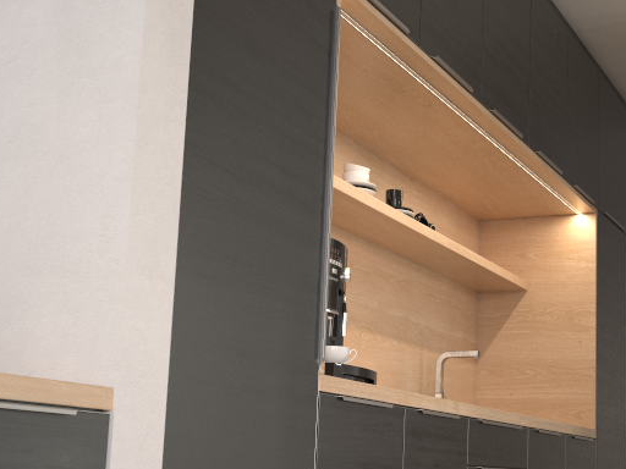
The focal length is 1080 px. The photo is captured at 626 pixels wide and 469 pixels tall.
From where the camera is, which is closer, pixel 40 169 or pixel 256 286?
pixel 40 169

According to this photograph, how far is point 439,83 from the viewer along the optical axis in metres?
3.55

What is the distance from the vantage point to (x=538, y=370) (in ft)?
16.5

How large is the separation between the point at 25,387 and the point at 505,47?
269cm

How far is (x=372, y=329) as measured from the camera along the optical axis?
424 centimetres

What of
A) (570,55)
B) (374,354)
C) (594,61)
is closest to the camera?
(374,354)

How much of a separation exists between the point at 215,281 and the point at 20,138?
48 centimetres

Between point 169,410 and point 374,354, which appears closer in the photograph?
point 169,410

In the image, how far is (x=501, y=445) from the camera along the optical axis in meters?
3.75

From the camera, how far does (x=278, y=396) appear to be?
2.48m

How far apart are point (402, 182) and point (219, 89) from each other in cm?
230

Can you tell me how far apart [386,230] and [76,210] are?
2055 mm

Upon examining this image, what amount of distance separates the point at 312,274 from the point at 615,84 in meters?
3.56

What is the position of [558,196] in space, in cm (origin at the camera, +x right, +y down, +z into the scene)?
(110, -17, 481)

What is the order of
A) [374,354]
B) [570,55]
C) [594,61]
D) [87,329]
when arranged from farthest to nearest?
[594,61] > [570,55] > [374,354] > [87,329]

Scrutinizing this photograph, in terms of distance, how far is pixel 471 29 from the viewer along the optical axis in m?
3.72

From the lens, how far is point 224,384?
230cm

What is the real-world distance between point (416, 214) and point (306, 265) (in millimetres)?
2111

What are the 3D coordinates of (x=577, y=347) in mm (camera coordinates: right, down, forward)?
(1238, 527, 4973)

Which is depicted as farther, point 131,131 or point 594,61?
point 594,61

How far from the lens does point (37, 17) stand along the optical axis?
2.29 m

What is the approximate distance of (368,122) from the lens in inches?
157

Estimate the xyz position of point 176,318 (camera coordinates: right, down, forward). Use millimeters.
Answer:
(-268, 167, 2170)
